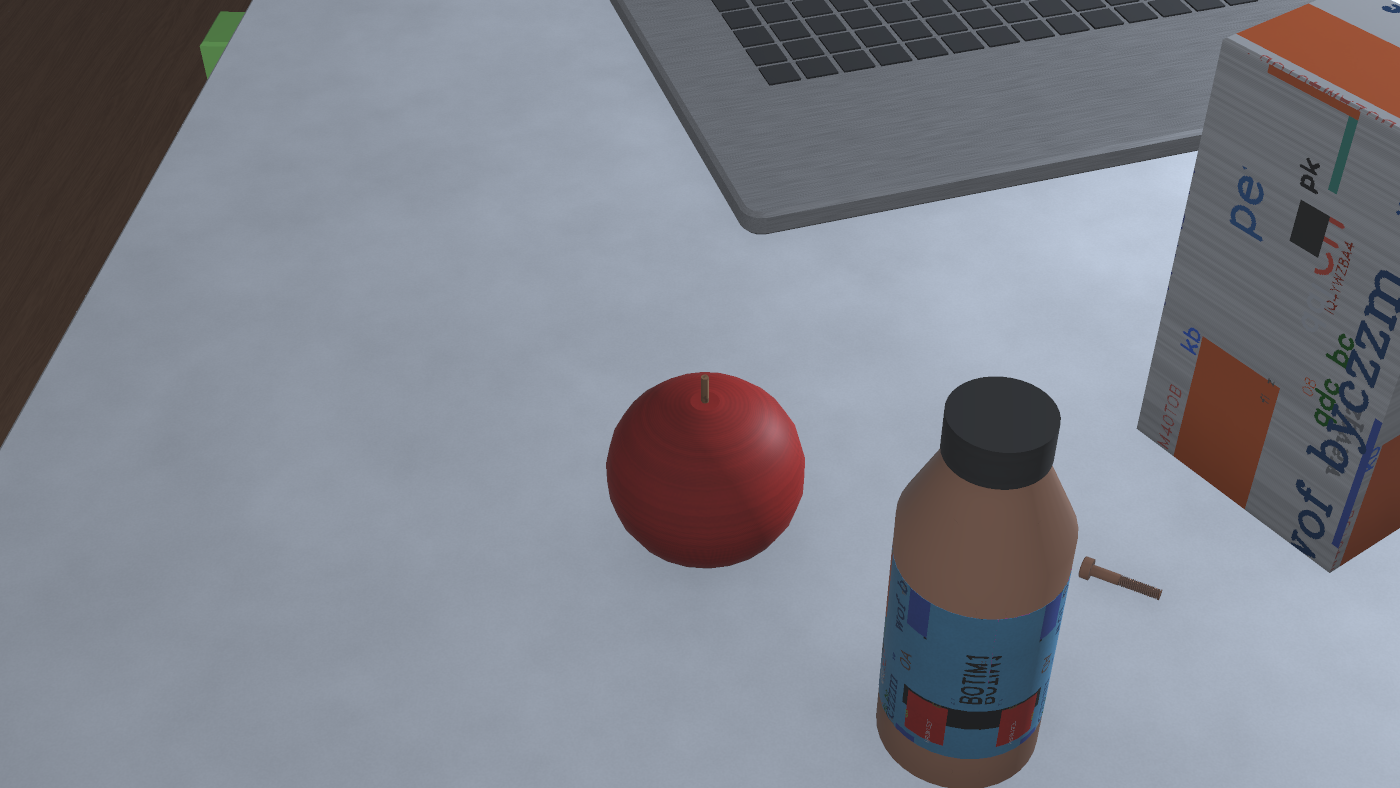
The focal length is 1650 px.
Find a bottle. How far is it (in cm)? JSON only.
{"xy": [977, 590], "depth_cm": 43.8}
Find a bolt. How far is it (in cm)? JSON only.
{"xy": [1115, 578], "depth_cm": 55.2}
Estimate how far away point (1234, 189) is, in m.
0.528
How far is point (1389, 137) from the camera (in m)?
0.471
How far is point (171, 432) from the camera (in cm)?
61.9
